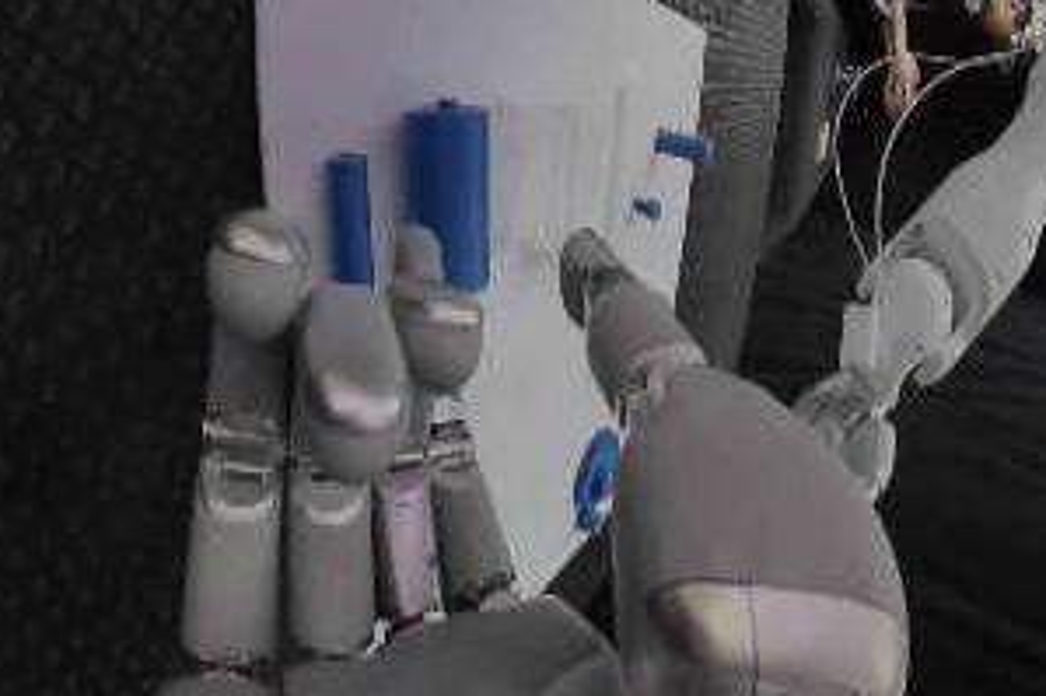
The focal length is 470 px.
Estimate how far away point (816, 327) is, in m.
1.635
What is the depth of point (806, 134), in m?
1.259
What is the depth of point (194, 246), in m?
0.128
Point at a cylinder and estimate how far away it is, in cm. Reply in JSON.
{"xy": [446, 141], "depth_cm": 15.7}
